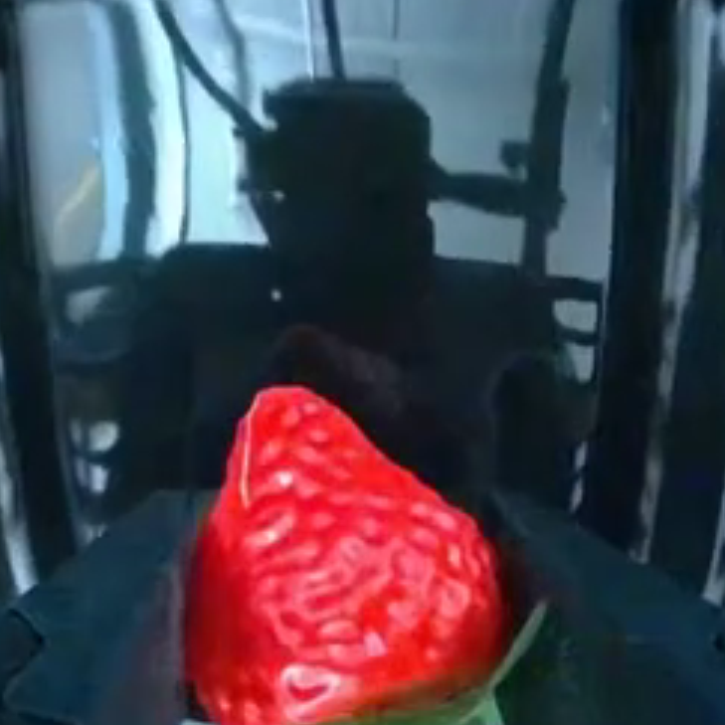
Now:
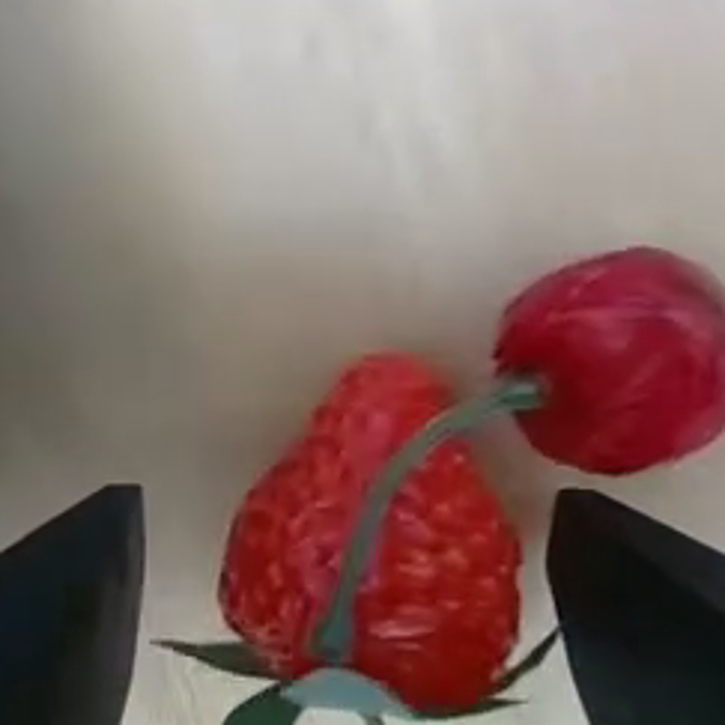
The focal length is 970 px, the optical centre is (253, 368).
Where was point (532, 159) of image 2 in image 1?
out of view
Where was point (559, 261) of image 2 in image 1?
out of view
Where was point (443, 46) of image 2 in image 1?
out of view
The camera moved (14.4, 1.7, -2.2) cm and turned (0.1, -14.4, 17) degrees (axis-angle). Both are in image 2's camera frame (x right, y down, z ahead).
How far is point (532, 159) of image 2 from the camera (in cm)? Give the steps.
Match in image 1: out of view, so can't triangulate
Depth ≈ 10.0 cm
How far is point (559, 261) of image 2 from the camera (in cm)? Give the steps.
Match in image 1: out of view, so can't triangulate
Depth ≈ 10.1 cm
